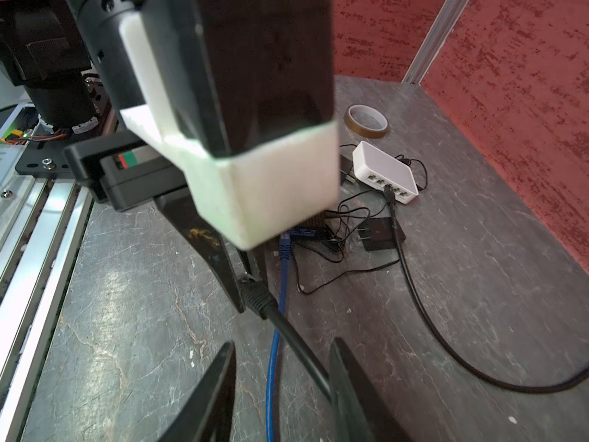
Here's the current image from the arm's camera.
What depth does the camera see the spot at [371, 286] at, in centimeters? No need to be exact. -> 31 centimeters
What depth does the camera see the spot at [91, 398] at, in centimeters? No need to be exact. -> 19 centimeters
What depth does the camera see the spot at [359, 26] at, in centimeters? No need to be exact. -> 62 centimeters
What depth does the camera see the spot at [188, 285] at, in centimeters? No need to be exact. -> 26 centimeters
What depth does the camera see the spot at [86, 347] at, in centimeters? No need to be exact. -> 21 centimeters
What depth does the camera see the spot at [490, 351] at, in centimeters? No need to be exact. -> 31 centimeters
